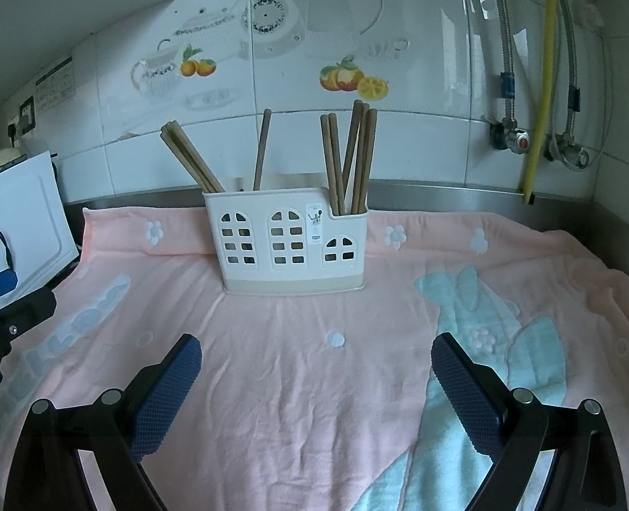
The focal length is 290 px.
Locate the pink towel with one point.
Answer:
[296, 388]

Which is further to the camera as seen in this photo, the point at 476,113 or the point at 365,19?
the point at 476,113

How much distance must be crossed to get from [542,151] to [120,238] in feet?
2.613

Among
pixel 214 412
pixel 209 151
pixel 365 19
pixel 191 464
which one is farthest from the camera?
pixel 209 151

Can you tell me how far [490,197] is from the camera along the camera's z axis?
1.309 ft

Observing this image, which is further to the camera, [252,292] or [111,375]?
[252,292]

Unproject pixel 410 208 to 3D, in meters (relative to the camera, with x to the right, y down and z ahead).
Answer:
(0.148, -0.073, 0.427)

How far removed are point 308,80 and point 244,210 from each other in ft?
0.731

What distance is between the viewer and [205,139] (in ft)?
1.405

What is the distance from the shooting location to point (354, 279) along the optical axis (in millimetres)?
380

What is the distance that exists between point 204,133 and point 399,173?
1.055ft

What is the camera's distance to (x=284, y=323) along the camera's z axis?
0.333m

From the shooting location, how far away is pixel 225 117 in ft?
1.344

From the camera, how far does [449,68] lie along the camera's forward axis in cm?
33.3

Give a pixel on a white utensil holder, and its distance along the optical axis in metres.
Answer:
[292, 242], 0.343 metres

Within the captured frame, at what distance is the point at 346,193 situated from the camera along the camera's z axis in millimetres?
331

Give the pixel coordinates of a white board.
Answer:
(18, 213)

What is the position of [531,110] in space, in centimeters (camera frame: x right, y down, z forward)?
(35.6, -23.8, 33.2)

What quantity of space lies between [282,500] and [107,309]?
360mm

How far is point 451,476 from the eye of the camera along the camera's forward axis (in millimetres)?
154
